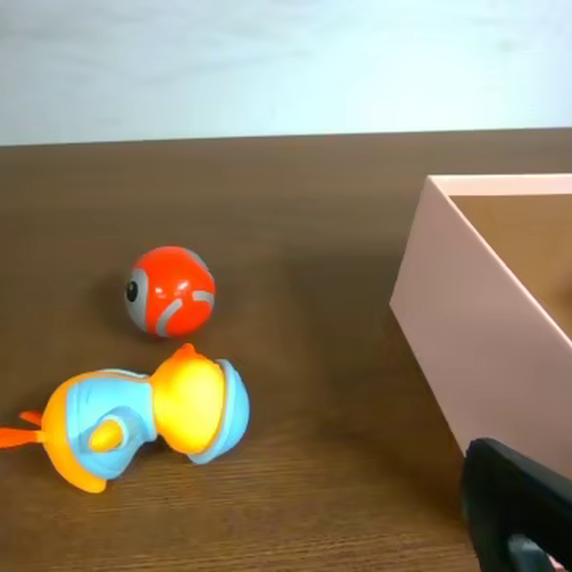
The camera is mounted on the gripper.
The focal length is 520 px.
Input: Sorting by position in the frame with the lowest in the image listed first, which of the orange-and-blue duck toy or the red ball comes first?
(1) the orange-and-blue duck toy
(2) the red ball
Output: 1
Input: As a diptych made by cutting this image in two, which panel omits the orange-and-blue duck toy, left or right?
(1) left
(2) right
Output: 2
